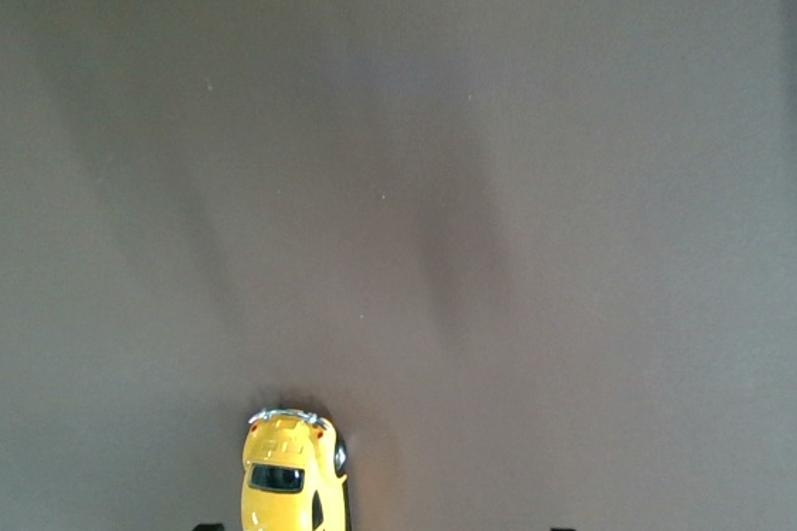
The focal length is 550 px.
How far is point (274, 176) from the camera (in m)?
0.22
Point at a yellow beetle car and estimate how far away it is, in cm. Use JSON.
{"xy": [298, 503], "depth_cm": 24.3}
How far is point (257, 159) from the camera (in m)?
0.22
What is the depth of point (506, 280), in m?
0.22
